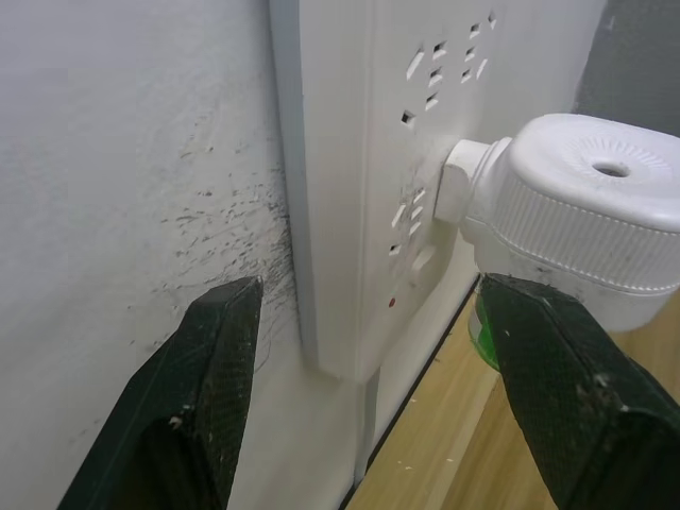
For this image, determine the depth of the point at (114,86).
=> I'd estimate 7.0 cm.
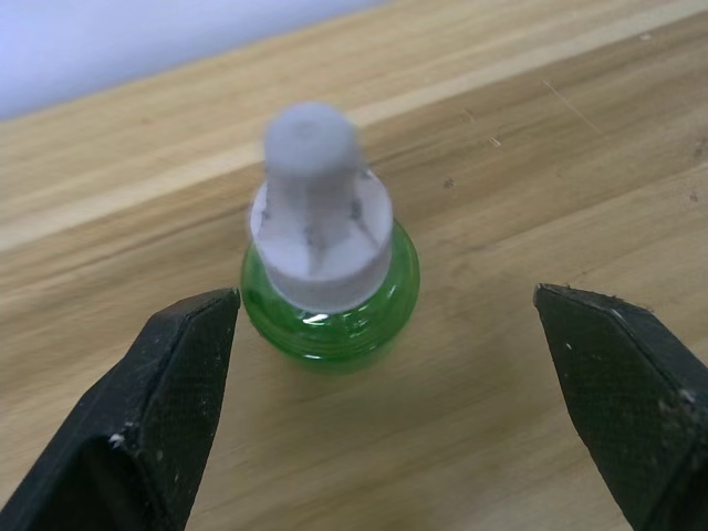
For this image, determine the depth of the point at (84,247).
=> I'd estimate 15.0 cm.
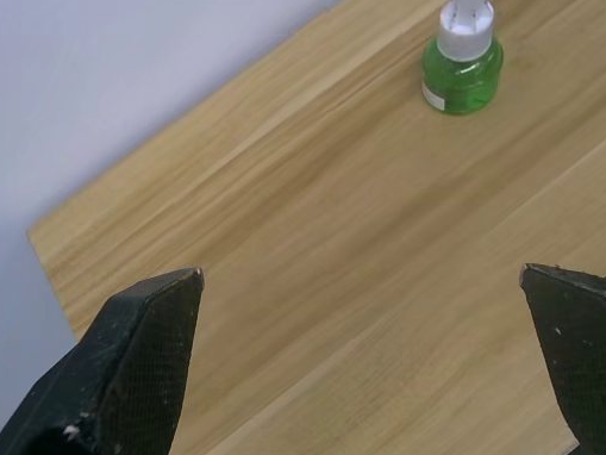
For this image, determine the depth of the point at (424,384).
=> I'd estimate 24.6 cm.
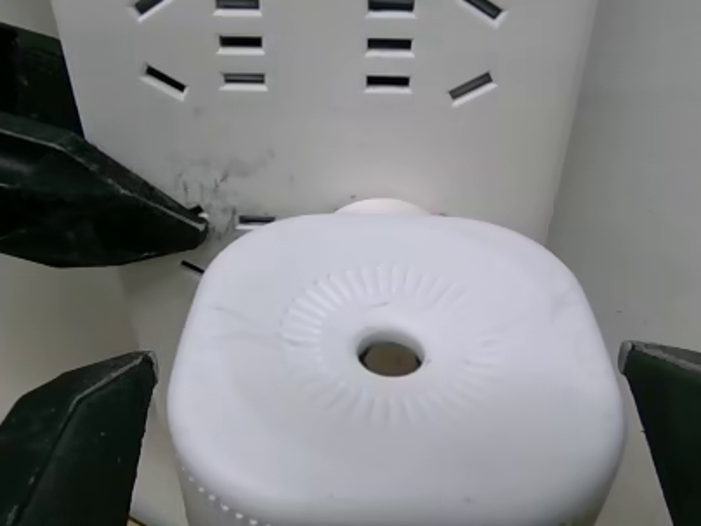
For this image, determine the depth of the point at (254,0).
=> I'd estimate 11.9 cm.
